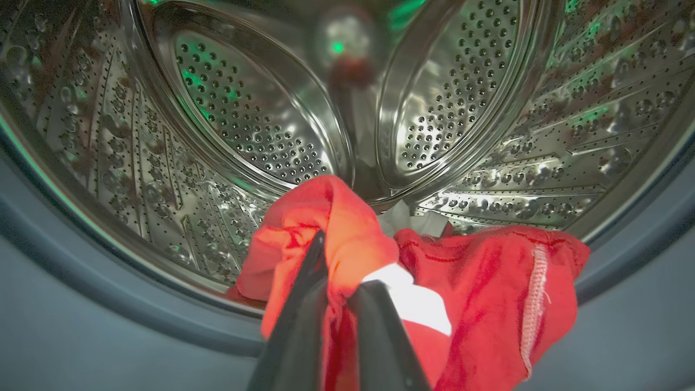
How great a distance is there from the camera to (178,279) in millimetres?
159

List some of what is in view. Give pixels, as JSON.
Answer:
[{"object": "clothes", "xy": [461, 288]}]

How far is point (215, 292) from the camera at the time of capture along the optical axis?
0.169m

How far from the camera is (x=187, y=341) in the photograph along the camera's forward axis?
0.451 feet

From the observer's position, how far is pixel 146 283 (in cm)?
14.0

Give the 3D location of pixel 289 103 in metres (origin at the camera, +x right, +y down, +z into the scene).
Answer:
(-0.078, -0.118, 0.368)

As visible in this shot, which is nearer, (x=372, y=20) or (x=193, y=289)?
(x=193, y=289)

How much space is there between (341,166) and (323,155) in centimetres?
3.2

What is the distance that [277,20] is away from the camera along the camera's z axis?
304 mm

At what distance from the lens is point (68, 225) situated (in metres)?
0.116

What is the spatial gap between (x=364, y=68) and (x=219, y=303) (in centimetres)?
30.1

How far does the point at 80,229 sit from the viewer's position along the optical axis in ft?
0.398

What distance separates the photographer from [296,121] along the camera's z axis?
380 mm

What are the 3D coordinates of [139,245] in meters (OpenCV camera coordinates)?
(-0.121, 0.033, 0.152)

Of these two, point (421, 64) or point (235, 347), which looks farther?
point (421, 64)

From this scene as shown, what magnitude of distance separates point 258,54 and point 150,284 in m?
0.297

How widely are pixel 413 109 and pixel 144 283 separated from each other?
346mm

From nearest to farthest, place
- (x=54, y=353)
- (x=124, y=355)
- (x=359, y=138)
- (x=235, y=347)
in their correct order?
1. (x=54, y=353)
2. (x=124, y=355)
3. (x=235, y=347)
4. (x=359, y=138)
